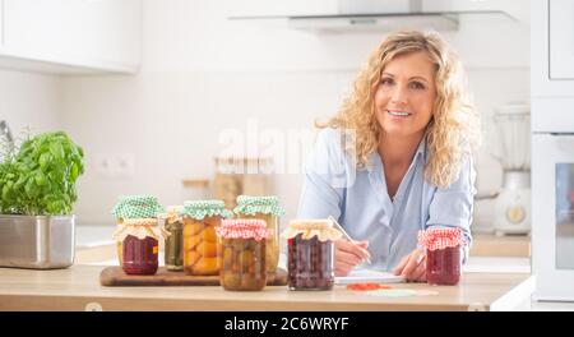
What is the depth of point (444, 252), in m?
2.186
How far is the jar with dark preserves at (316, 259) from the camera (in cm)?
207.2
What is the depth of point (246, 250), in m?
2.049
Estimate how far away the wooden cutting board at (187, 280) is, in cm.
215.8
